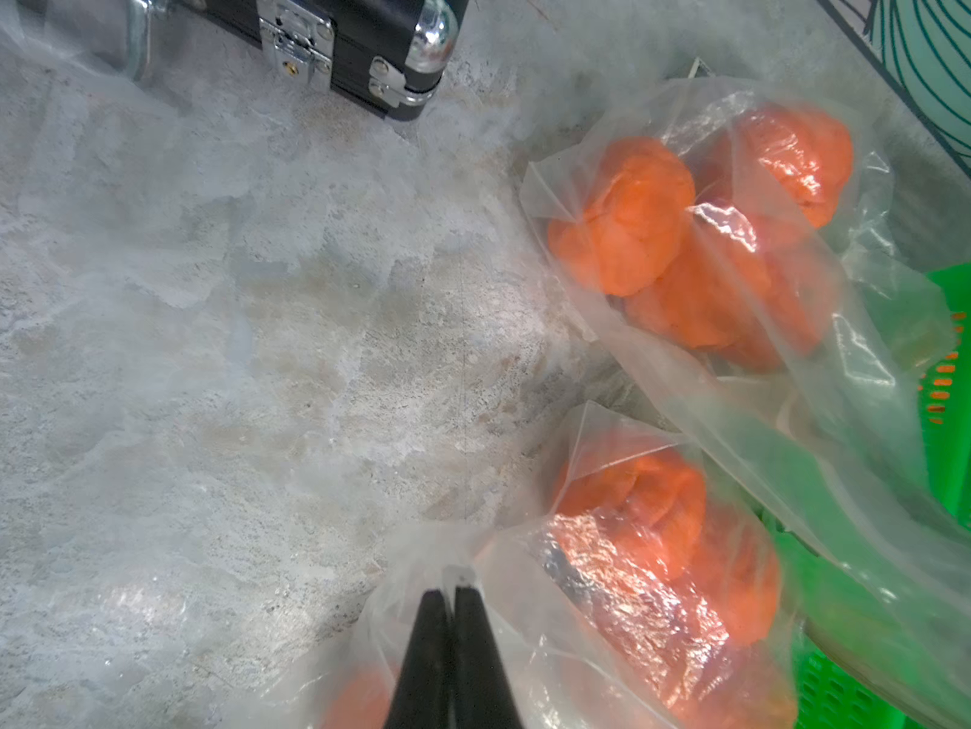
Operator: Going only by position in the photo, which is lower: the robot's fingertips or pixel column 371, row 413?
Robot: The robot's fingertips
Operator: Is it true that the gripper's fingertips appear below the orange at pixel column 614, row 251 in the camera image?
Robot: Yes
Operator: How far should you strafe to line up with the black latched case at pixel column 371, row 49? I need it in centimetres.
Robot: 2.7 cm to the left
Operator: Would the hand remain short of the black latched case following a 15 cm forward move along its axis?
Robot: No
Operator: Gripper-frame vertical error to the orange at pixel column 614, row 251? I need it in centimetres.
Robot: 5.1 cm up
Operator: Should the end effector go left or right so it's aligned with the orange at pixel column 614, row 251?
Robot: Right
